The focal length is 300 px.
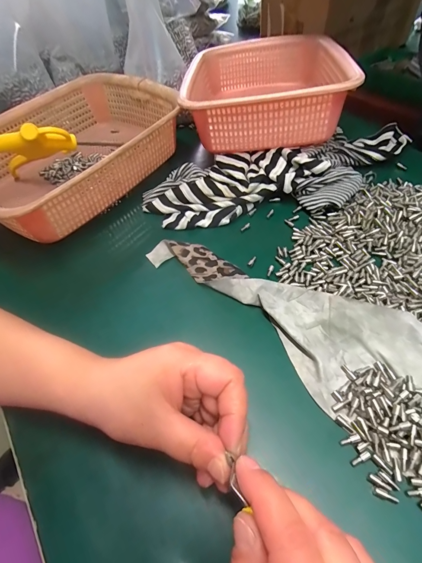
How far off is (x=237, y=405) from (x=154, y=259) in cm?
20.7

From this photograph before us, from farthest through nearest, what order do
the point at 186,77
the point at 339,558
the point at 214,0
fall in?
the point at 214,0
the point at 186,77
the point at 339,558

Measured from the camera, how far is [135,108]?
47.4 cm

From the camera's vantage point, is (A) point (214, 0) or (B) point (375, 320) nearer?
(B) point (375, 320)

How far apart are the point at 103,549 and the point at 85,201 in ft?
1.03

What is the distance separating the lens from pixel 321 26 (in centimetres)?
52.3

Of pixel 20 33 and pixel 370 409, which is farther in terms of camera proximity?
pixel 20 33

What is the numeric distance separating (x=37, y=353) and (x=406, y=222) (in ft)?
1.22

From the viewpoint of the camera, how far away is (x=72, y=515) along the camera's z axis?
0.662 feet

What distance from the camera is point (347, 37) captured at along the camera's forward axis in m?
0.55

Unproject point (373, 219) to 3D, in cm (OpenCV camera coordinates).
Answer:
(17.9, -6.8, 33.3)

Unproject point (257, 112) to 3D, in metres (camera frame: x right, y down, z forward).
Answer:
(0.053, -0.195, 0.350)

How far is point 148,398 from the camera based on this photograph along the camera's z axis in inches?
7.11

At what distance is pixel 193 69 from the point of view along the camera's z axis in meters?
0.47

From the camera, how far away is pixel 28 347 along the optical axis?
8.67 inches

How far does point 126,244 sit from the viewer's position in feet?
1.20

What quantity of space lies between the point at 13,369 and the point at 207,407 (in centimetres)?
14.1

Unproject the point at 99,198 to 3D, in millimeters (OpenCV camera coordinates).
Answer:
(-134, -99, 364)

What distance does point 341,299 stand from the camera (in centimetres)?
27.7

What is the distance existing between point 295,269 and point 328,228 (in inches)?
2.81

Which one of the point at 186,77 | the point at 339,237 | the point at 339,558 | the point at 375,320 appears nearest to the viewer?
the point at 339,558

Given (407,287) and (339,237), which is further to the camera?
(339,237)

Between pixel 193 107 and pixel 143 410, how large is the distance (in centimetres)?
32.9
